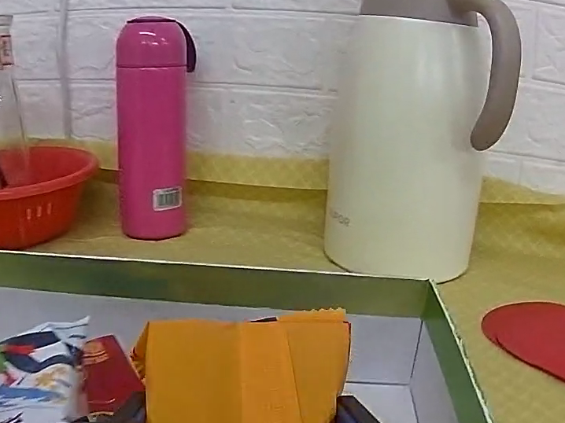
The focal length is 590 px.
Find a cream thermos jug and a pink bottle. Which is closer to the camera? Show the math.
Cream thermos jug: at (421, 102), depth ≈ 41.4 cm
Pink bottle: at (154, 49), depth ≈ 47.6 cm
Depths: 41.4 < 47.6
Closer to the camera: cream thermos jug
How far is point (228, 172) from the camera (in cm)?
58.2
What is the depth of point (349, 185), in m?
0.468
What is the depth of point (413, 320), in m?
0.307
